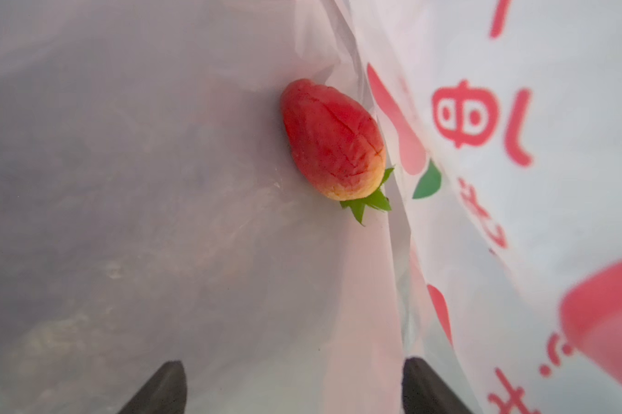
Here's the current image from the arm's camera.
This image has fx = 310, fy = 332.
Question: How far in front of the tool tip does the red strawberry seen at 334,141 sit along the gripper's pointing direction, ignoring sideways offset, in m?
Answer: Approximately 0.093 m

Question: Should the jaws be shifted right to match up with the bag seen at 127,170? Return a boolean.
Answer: False

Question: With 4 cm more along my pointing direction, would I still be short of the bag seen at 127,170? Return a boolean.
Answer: True

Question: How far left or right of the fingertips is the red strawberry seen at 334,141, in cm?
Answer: 2.6 cm right

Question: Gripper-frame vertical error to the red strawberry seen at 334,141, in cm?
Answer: 4.3 cm up

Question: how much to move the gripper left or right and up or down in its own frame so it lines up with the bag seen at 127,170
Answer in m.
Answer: 0.063 m left, 0.042 m up

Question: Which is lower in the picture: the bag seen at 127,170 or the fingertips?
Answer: The fingertips

